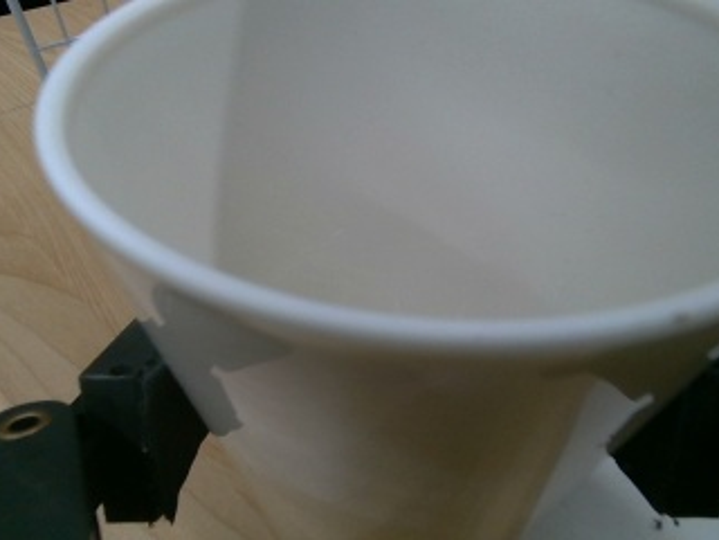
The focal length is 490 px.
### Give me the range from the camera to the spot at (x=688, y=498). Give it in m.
Maybe 0.074m.

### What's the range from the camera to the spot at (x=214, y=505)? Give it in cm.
16.2cm, roughly.

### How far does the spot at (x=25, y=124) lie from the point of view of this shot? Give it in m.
It's 0.301m away.

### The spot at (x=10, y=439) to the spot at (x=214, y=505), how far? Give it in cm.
Around 11.7cm.

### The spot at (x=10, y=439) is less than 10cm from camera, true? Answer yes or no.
yes

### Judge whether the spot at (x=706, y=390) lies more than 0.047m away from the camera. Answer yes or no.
yes

